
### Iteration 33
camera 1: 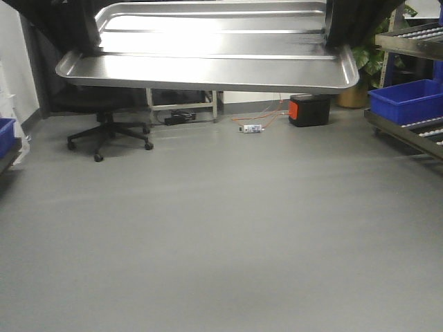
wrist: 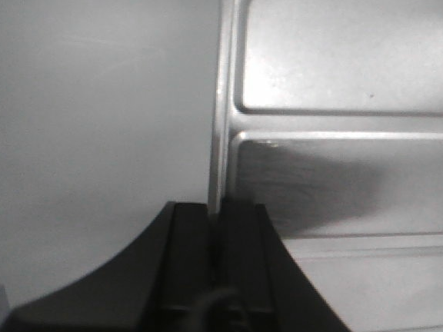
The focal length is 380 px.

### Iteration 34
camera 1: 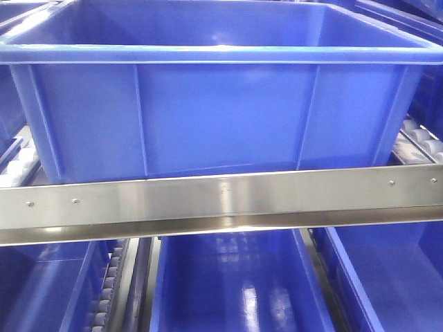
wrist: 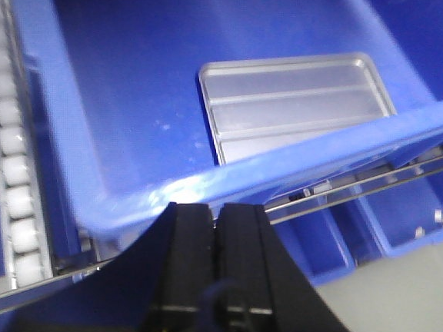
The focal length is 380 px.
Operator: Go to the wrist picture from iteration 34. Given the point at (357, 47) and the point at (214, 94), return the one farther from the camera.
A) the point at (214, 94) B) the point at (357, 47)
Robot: B
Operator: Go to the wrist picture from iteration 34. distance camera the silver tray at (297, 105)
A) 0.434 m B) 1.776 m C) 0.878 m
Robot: A
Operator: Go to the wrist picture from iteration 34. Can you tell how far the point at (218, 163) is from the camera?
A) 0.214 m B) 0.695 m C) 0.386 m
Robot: C
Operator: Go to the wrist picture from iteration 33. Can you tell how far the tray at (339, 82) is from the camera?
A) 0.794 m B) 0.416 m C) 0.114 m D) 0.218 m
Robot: C
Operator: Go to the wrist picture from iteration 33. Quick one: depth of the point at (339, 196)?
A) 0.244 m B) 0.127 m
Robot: B
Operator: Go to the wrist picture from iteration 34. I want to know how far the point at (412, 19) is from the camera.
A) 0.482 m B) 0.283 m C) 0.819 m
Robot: A
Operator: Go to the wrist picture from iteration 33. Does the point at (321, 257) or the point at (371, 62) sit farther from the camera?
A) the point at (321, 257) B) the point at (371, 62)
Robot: A
